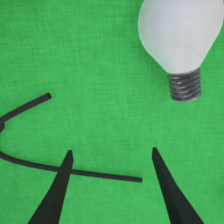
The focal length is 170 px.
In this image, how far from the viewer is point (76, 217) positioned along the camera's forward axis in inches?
11.06

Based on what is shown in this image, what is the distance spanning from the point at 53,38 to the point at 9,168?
177mm

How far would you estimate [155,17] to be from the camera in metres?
0.105

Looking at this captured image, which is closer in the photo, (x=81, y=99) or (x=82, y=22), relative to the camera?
(x=82, y=22)

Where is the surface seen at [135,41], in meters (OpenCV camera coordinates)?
(0.021, -0.063, 0.156)

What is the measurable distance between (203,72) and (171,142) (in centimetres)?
8.7

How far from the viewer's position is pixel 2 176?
238 millimetres

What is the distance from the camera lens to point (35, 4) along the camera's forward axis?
0.472 feet

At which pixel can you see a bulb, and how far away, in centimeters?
[180,39], 10.4 centimeters

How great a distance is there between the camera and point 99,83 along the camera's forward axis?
0.574 feet

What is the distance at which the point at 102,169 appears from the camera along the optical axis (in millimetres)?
231

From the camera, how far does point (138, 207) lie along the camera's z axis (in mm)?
269

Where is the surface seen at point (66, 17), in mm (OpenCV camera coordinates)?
(-38, -80, 148)

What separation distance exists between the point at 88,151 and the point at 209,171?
16.4 cm

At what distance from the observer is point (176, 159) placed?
0.222 metres

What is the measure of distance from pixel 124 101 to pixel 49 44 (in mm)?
89

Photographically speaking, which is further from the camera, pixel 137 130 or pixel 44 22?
pixel 137 130
